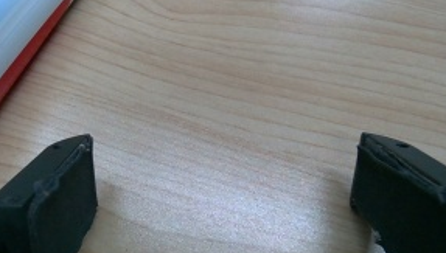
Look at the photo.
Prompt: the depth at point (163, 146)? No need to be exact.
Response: 113 mm

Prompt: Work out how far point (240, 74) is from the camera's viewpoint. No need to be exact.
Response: 130 mm

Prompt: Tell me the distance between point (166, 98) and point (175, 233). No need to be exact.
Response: 49 mm

